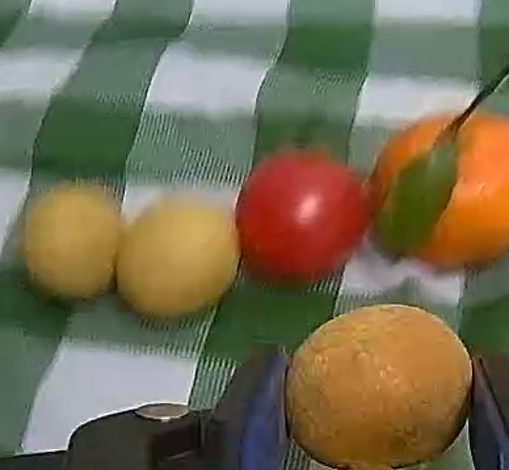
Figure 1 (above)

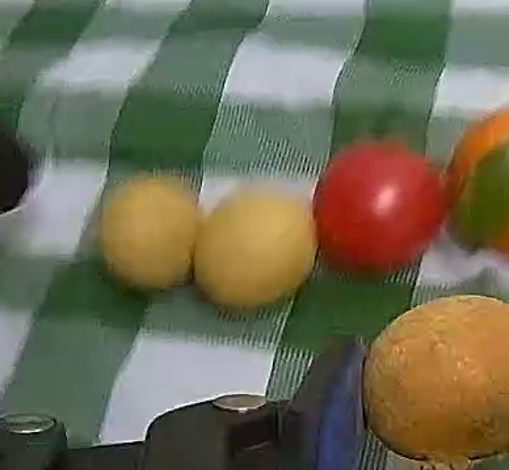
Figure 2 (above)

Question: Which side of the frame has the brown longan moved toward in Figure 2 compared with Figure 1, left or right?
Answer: right

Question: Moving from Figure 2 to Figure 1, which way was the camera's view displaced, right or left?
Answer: right

